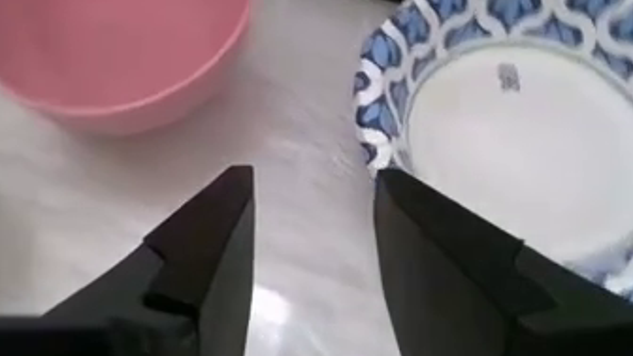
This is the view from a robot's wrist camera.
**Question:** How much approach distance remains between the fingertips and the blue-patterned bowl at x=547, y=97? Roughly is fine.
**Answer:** 21cm along the approach axis.

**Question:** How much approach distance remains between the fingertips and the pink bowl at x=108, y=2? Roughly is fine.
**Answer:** 27cm along the approach axis.

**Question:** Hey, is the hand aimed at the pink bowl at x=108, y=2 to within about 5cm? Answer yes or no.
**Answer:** No.

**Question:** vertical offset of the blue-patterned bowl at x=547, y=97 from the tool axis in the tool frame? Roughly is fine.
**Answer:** Move the gripper 6cm down.

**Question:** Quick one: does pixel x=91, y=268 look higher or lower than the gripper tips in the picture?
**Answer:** Pixel x=91, y=268 is lower in the picture.

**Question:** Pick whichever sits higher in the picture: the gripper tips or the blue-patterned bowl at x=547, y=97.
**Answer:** In the picture, the blue-patterned bowl at x=547, y=97 appears higher than the gripper tips.

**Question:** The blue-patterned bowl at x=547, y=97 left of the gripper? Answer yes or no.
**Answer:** No.

